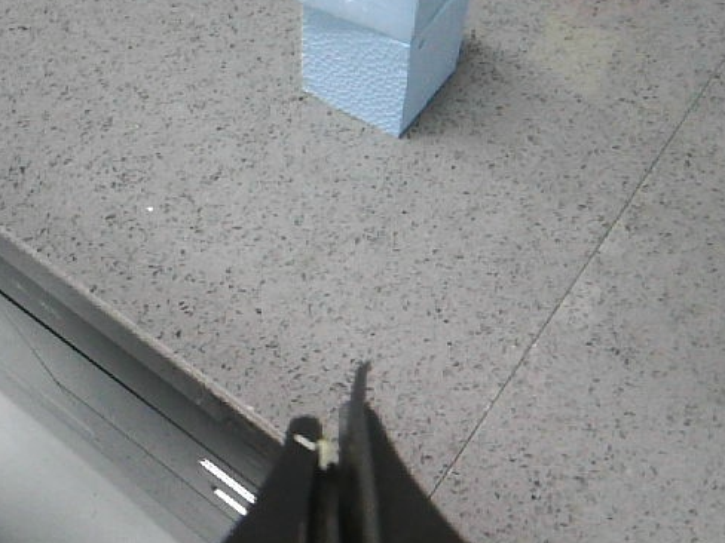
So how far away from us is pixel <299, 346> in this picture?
12.2in

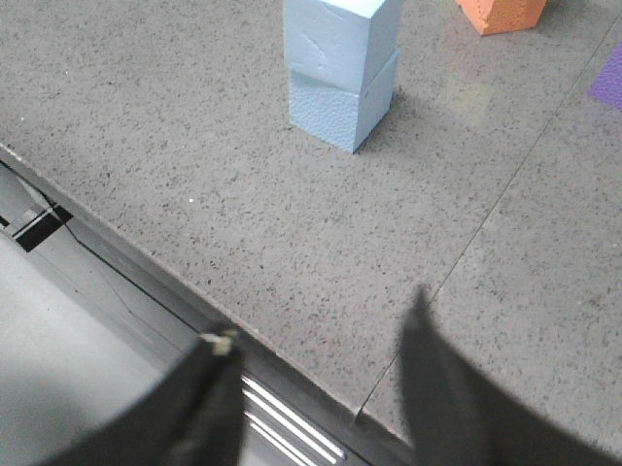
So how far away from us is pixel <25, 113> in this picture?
15.4in

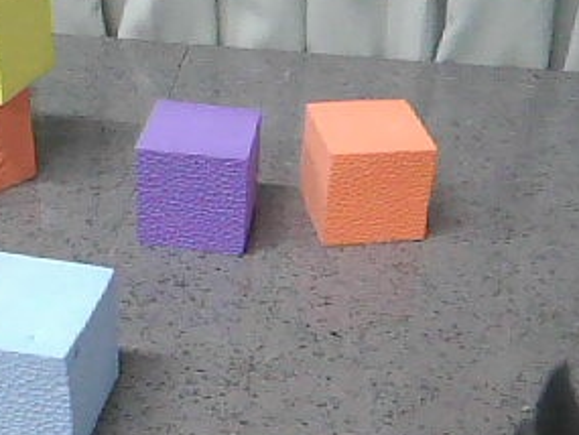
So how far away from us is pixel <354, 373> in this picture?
18.5in

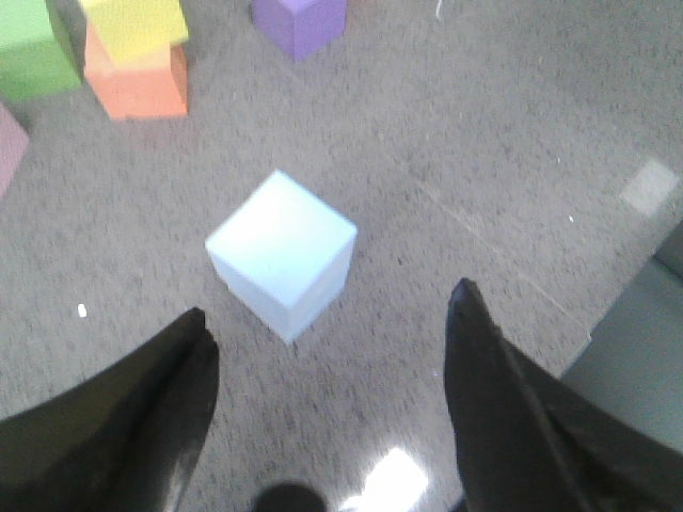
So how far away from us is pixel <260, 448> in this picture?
13.8in

